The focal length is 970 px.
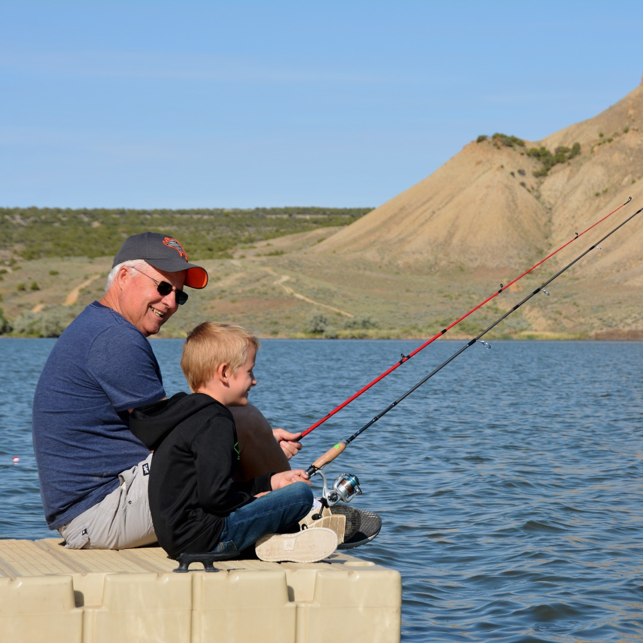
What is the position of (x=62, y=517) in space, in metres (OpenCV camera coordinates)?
(-1.14, 0.86, 4.27)

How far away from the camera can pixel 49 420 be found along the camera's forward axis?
4141 millimetres

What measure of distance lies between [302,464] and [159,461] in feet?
23.8

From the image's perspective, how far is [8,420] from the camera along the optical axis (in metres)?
15.8

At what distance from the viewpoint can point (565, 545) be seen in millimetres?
7621

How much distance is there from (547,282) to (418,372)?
20.8 meters

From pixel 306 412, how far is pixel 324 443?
4144 mm

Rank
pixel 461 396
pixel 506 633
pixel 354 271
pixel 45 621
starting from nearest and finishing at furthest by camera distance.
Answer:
pixel 45 621 < pixel 506 633 < pixel 461 396 < pixel 354 271

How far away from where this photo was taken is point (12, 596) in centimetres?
359

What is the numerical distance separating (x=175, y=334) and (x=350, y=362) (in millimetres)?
25069

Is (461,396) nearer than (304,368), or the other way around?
(461,396)

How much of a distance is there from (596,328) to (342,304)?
17.0 meters

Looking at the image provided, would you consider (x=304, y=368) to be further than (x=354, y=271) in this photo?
No

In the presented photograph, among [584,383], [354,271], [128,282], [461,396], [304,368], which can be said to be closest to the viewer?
[128,282]

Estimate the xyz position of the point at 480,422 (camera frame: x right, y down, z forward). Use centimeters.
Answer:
(269, 171, 1642)

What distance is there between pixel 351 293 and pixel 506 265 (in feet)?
51.1

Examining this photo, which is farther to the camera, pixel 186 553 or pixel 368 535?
pixel 368 535

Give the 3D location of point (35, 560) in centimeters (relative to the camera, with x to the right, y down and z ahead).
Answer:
(-122, 102, 415)

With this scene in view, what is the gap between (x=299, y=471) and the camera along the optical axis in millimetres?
4504

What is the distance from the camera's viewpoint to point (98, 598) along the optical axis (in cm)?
374

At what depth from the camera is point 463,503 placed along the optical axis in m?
9.20

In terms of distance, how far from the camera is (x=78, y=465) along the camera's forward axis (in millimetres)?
4191

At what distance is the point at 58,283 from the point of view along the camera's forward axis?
7031 centimetres
